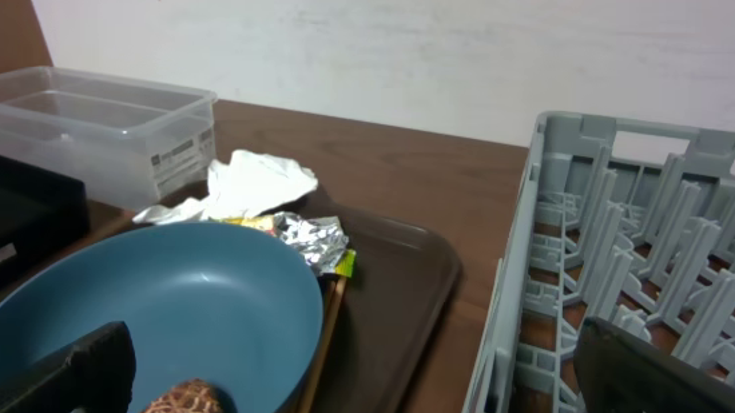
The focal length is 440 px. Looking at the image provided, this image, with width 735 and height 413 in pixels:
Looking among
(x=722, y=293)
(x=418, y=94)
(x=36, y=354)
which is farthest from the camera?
(x=418, y=94)

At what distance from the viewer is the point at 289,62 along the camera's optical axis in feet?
2.23

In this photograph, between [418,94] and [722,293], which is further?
[418,94]

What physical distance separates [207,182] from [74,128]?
0.447 ft

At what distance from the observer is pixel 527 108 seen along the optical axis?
1.881 ft

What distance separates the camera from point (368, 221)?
0.42 meters

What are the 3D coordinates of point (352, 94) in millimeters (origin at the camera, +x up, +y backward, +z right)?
(173, -664, -24)

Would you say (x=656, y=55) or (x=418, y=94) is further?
(x=418, y=94)

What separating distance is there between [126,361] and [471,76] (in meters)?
0.57

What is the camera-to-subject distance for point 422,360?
297 millimetres

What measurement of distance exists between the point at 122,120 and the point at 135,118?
0.03 meters

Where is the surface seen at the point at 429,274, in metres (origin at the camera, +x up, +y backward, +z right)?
(-0.057, -0.368, 0.052)

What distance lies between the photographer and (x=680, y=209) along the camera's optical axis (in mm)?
325

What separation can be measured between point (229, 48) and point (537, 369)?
66.2 cm

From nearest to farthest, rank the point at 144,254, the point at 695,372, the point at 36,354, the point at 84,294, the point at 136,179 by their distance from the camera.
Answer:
the point at 695,372
the point at 36,354
the point at 84,294
the point at 144,254
the point at 136,179

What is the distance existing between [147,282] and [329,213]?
0.18 metres

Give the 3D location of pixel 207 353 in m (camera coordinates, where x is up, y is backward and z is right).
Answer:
(-0.099, -0.291, -0.108)

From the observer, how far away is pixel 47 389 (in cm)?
6.5

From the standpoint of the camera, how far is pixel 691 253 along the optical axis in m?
0.29

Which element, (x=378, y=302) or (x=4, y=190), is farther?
(x=4, y=190)

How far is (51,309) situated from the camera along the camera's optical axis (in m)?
0.28

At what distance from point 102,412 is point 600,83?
587 mm

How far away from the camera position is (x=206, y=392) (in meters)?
0.24
